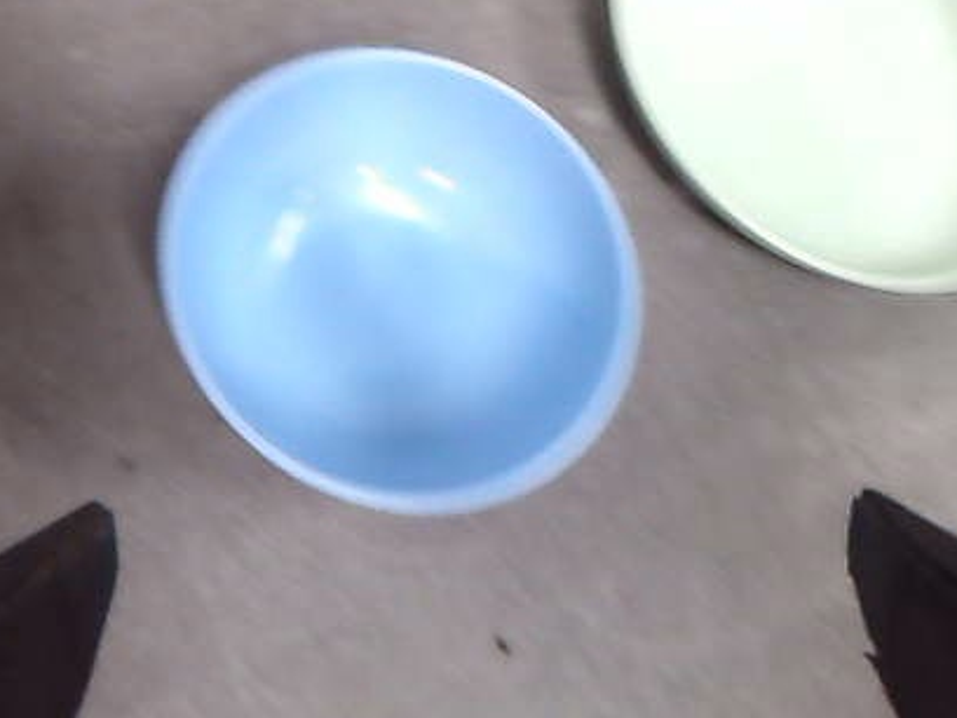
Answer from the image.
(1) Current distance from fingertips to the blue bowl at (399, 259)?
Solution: 231 mm
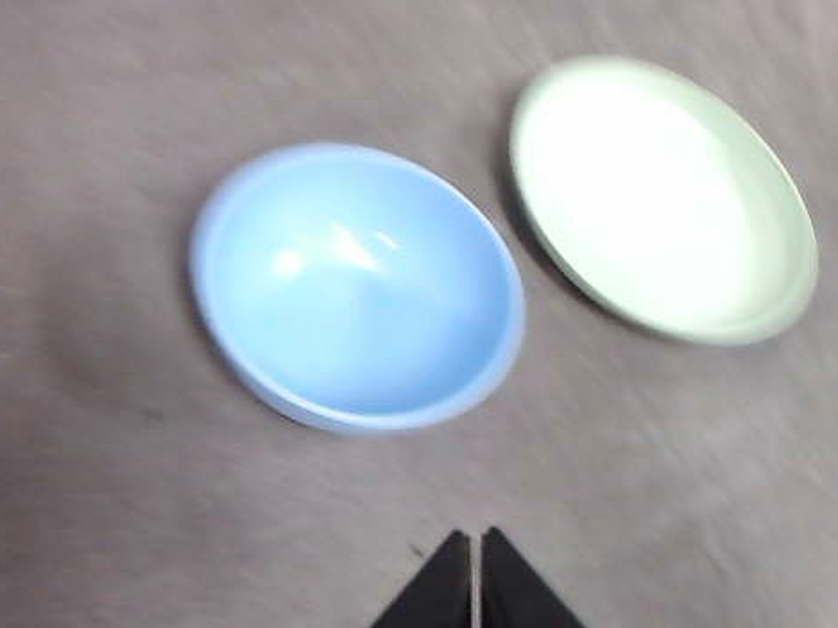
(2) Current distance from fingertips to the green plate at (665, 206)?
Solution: 413 mm
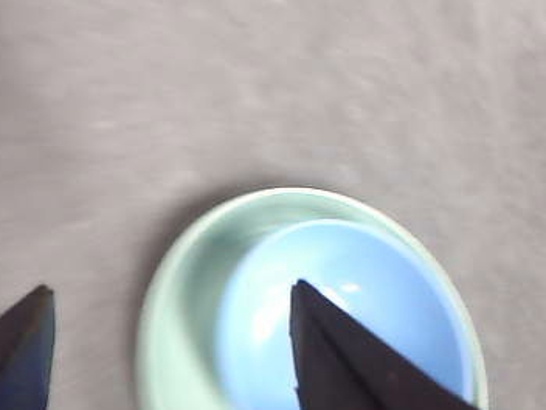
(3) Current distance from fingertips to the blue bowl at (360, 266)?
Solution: 303 mm
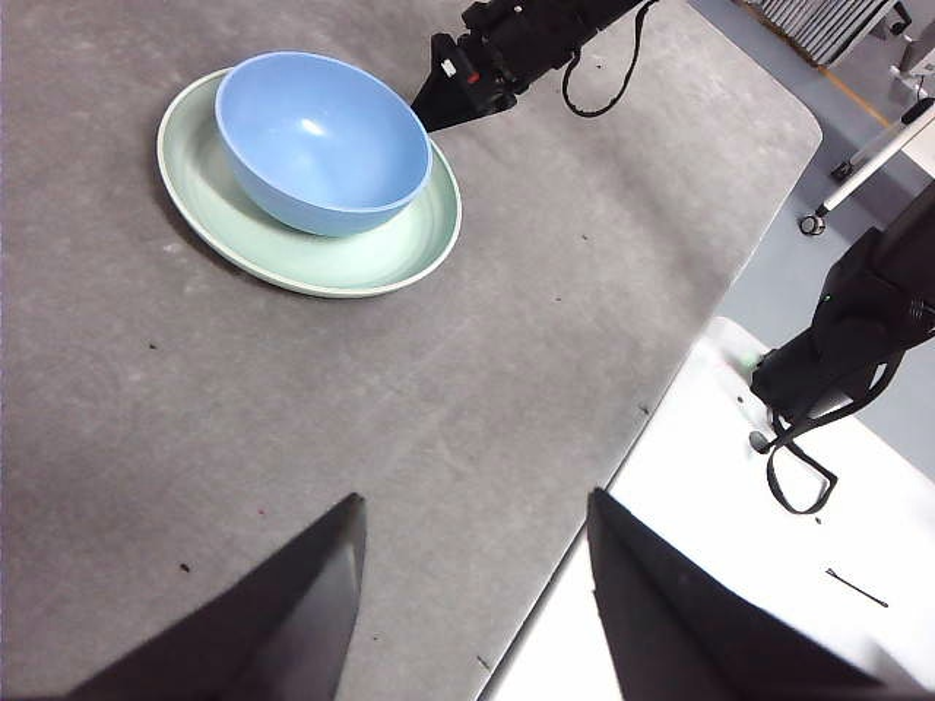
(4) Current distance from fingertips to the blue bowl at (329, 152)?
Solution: 412 mm
